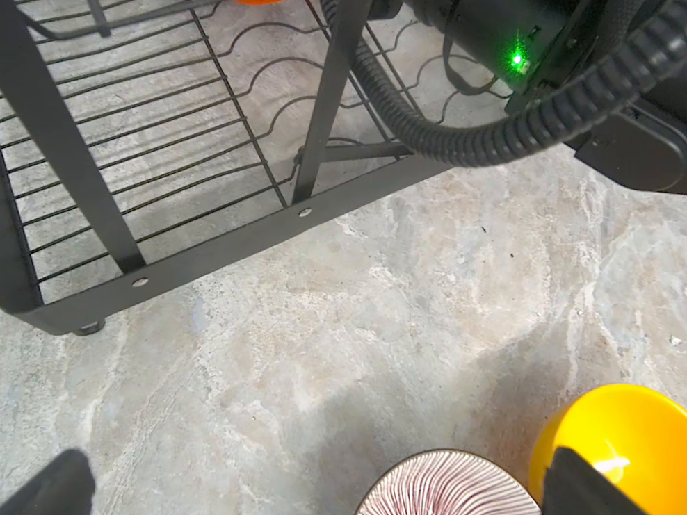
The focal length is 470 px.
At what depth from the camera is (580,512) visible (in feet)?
0.289

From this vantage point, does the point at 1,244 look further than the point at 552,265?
No

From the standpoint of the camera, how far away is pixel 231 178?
1.062 ft

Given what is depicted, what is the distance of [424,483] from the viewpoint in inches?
10.37

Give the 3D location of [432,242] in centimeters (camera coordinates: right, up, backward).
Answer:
(6.3, 1.1, -34.6)

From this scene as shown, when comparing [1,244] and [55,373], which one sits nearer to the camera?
[1,244]

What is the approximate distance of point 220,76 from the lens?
13.38 inches

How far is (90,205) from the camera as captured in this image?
0.165 metres

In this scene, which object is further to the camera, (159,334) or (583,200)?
(583,200)

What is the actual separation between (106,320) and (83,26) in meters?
0.210

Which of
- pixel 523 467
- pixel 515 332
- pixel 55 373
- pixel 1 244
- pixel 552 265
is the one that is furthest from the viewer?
pixel 552 265

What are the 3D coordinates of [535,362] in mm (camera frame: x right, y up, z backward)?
(130, -65, -336)

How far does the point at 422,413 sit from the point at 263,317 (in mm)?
115

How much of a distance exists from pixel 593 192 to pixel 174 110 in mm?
338

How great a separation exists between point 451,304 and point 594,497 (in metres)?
0.252

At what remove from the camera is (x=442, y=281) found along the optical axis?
33.9 cm

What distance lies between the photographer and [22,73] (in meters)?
0.101

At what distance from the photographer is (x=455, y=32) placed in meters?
0.231

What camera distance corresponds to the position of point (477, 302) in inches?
13.37

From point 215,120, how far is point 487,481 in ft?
0.894

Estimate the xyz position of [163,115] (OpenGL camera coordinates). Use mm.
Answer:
(-132, 97, -325)

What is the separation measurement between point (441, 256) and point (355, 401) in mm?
113

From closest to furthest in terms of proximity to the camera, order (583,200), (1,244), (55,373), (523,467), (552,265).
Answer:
(1,244), (55,373), (523,467), (552,265), (583,200)
